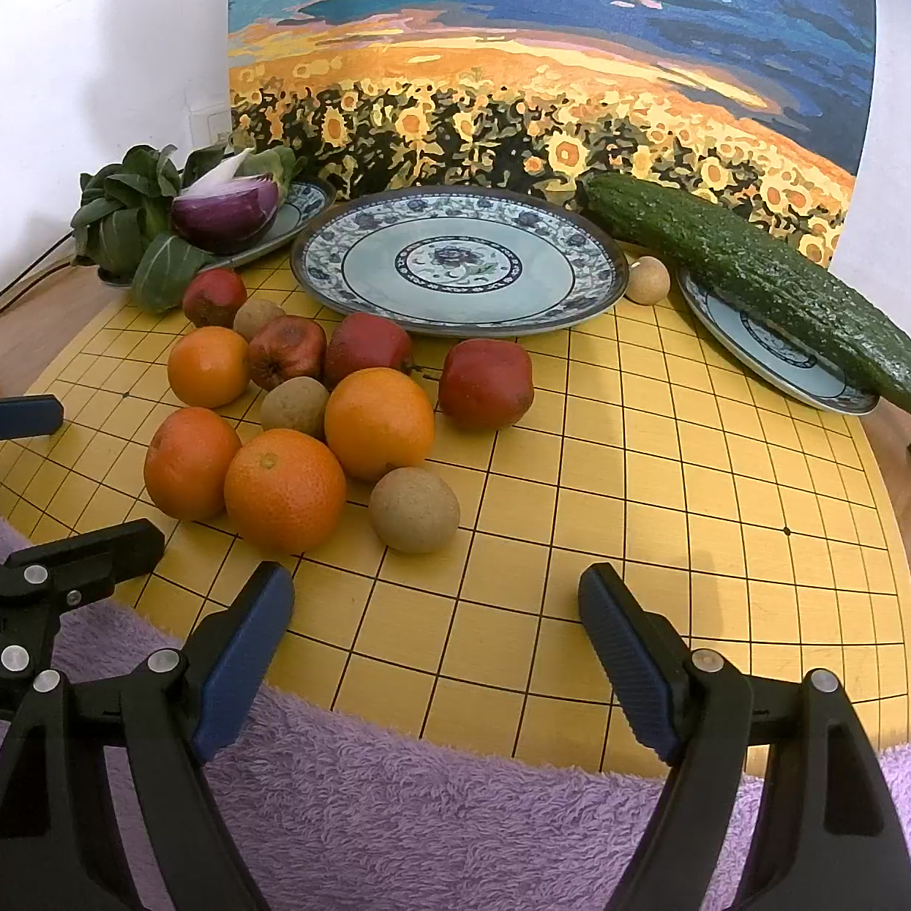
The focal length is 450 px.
Q: To get the kiwi seen at (413, 503) to the purple fuzzy cloth seen at (345, 813), which way does it have to go in the frame: down or up?
Options: up | down
A: down
Q: Is the 0.45 inches opening of the gripper too small for the kiwi seen at (413, 503)?
Options: No | Yes
A: Yes
Q: The purple fuzzy cloth seen at (345, 813) is fixed in place. Closer to the camera or farther from it: which way does the blue-patterned plate seen at (445, 262) have to go to reach it?
Options: closer | farther
A: closer
Q: Is the kiwi seen at (413, 503) farther from the camera than the blue-patterned plate seen at (445, 262)? Answer farther if so, closer if not.
Options: closer | farther
A: closer
Q: On screen, must the blue-patterned plate seen at (445, 262) move down or up to reach the kiwi seen at (413, 503)?
Options: up | down
A: down
Q: With the orange seen at (381, 424) as the fixed target, is the blue-patterned plate seen at (445, 262) moved down or up in the image?
Options: down | up
A: down
Q: Which way, closer to the camera or farther from it, must the purple fuzzy cloth seen at (345, 813) be carried to arrive at the orange seen at (381, 424)?
Options: farther | closer
A: farther
